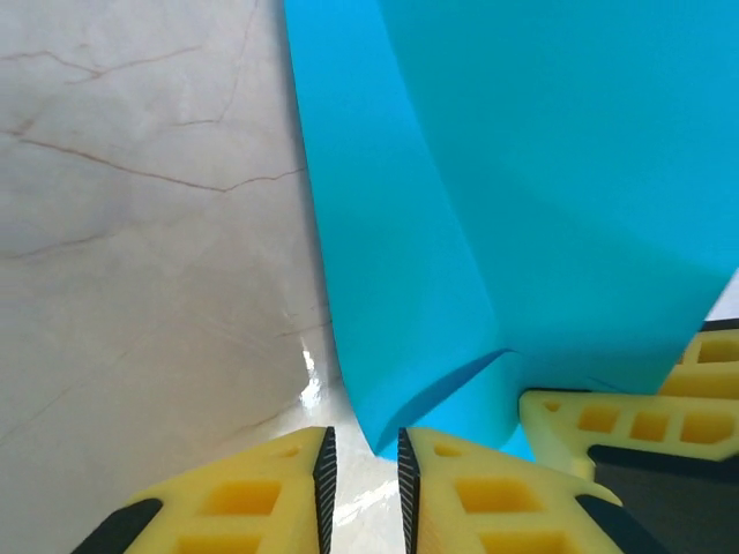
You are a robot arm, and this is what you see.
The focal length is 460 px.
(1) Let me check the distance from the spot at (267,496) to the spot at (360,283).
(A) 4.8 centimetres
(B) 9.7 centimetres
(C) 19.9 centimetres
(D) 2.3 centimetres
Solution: A
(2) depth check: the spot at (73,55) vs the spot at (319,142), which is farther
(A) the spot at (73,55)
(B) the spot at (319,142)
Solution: B
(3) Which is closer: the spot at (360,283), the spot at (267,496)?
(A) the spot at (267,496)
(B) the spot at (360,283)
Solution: A
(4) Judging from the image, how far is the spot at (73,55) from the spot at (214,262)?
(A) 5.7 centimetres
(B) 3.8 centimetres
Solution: B
